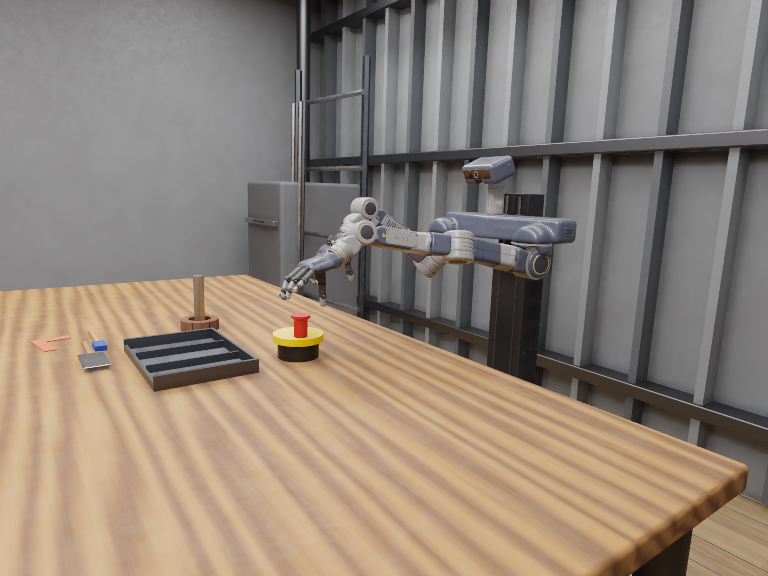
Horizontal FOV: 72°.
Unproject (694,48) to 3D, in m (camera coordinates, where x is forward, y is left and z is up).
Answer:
(2.375, -1.407, 1.085)

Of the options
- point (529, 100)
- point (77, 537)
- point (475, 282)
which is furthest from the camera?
point (475, 282)

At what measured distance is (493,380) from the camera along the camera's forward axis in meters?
1.268

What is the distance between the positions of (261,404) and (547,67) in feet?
8.910

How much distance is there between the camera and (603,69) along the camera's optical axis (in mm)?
2618

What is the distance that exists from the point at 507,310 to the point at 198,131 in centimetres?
362.4

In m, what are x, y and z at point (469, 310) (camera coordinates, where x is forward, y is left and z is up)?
(3.647, -0.595, -0.157)

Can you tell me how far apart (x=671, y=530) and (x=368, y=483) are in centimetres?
43.7

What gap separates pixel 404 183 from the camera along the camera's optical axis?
4151 millimetres

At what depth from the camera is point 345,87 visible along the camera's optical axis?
14.935ft

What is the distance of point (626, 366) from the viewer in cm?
276.4

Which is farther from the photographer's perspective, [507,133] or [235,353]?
[507,133]

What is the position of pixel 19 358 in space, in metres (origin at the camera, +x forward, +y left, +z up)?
(1.323, 0.920, -0.178)

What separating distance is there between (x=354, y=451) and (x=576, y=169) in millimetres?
2482

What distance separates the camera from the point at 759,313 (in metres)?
2.253

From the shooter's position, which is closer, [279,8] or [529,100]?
[529,100]

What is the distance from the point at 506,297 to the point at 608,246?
112.7 cm

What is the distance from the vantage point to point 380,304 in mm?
4331

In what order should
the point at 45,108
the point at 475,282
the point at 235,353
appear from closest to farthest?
the point at 235,353 → the point at 475,282 → the point at 45,108

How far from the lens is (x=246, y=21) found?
183.13 inches

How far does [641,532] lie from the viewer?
706 mm

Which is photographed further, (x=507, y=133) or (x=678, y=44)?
(x=507, y=133)

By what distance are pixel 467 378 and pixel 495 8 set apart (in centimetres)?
284.8
